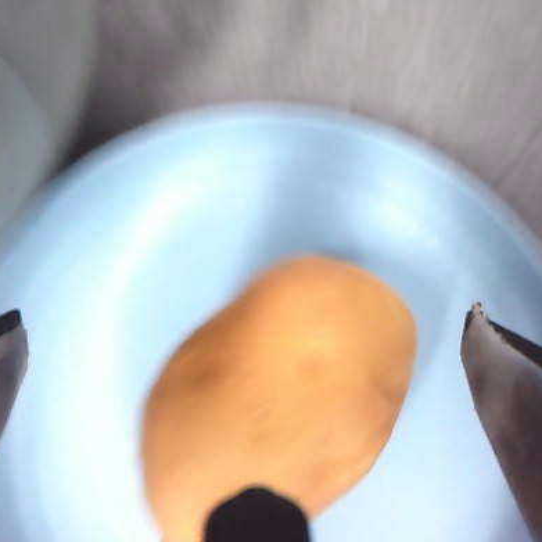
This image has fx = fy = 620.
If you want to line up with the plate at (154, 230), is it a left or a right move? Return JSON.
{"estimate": "left"}
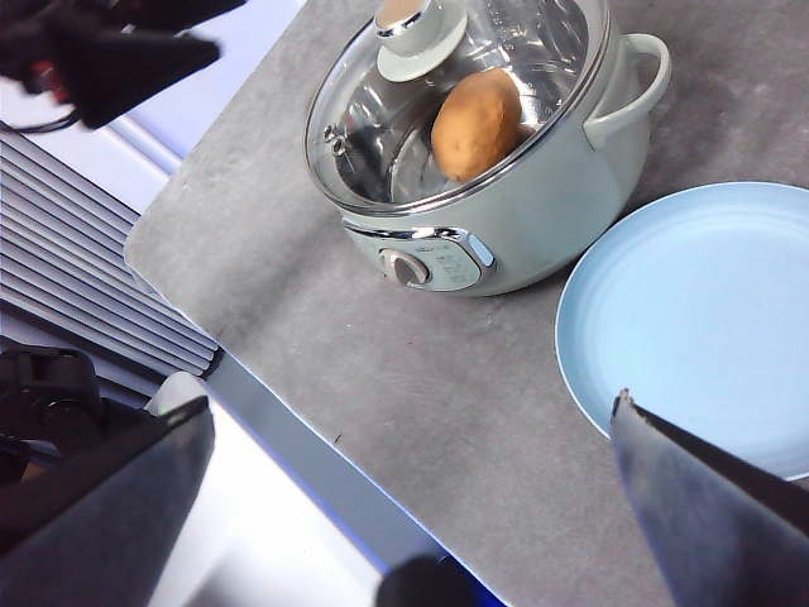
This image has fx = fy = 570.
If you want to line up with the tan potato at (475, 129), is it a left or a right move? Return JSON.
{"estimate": "right"}
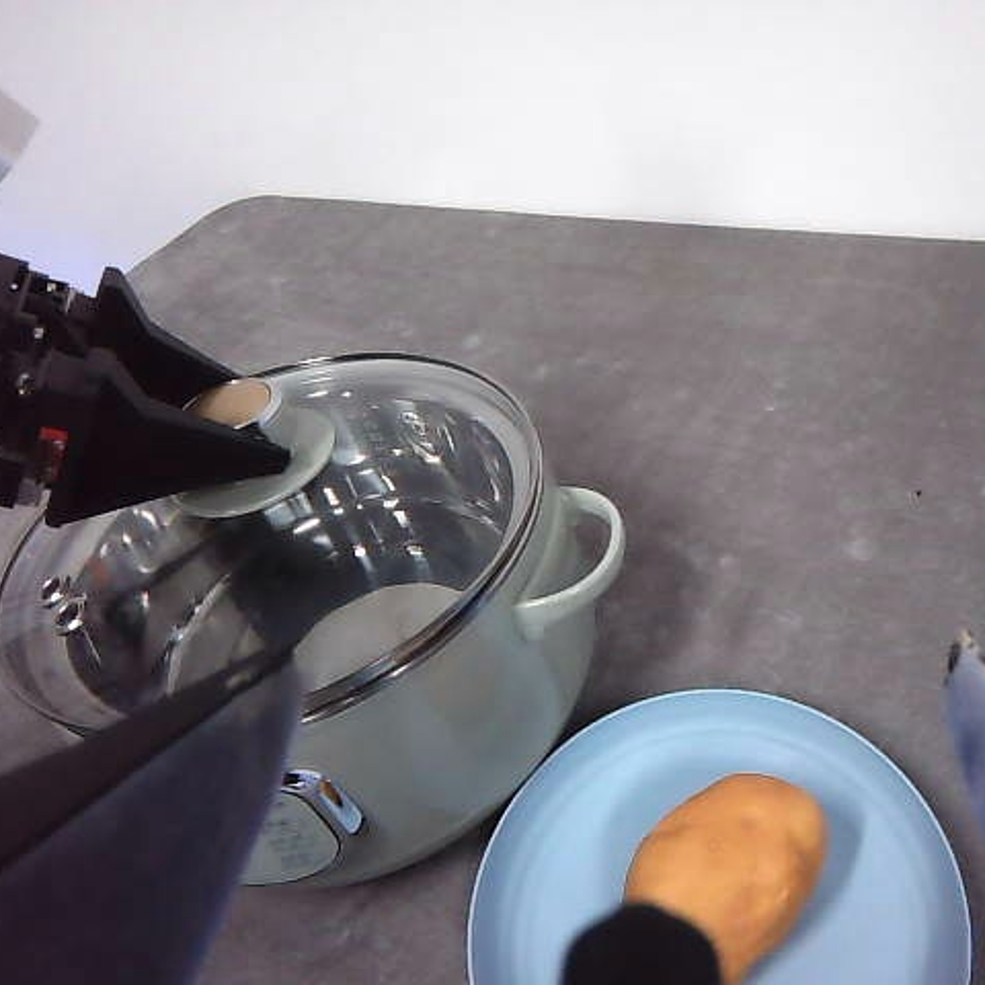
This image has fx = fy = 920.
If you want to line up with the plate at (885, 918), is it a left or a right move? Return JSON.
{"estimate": "right"}
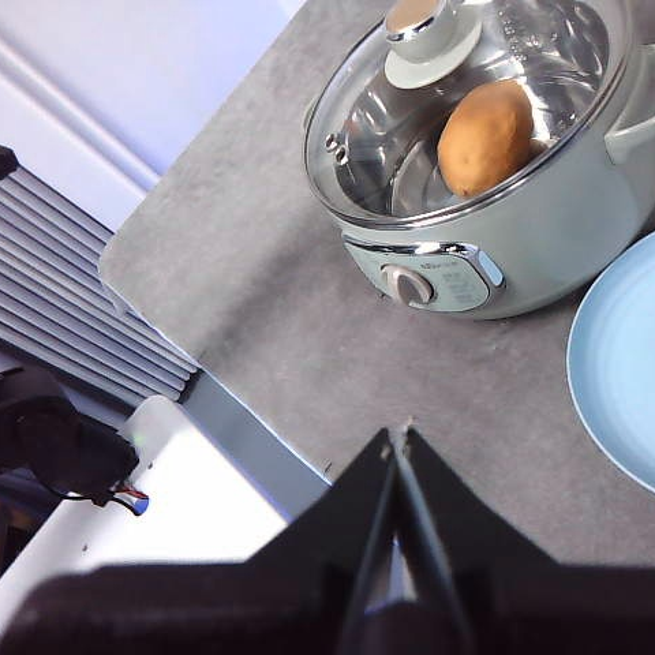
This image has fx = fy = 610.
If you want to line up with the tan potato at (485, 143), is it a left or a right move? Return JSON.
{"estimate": "right"}
